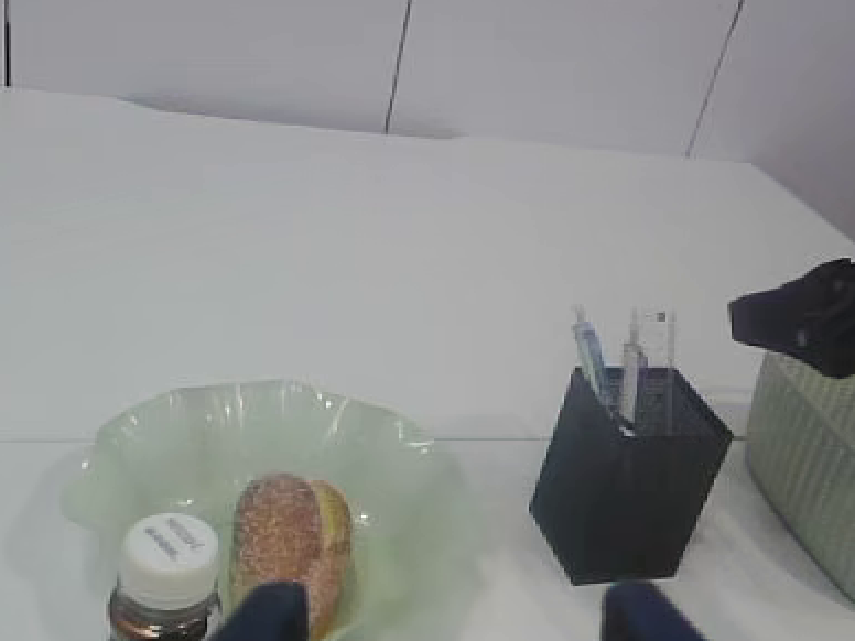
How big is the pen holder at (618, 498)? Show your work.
Real size ≈ 13.5 cm
Edge pixels: (593, 582), (664, 369)
Size in the image = √((664 - 593)² + (582 - 369)²) = 225 px
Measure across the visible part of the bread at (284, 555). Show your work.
Real size ≈ 5.7 cm
Edge pixels: (234, 545), (346, 568)
Size in the image = √((346 - 234)² + (568 - 545)²) = 114 px
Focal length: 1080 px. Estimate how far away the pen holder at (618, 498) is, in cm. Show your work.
Distance from the camera = focal length · real size / size in the image = 1080 · 13.5 / 225 = 64.8 cm
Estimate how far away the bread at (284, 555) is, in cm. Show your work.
Distance from the camera = focal length · real size / size in the image = 1080 · 5.7 / 114 = 54.0 cm
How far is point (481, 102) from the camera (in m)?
1.267
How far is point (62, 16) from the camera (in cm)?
108.8
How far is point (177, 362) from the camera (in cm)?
75.8
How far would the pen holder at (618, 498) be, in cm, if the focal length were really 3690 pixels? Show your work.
Distance from the camera = focal length · real size / size in the image = 3690 · 13.5 / 225 = 221.4 cm
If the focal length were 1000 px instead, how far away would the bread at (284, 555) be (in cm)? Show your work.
Distance from the camera = focal length · real size / size in the image = 1000 · 5.7 / 114 = 50.0 cm
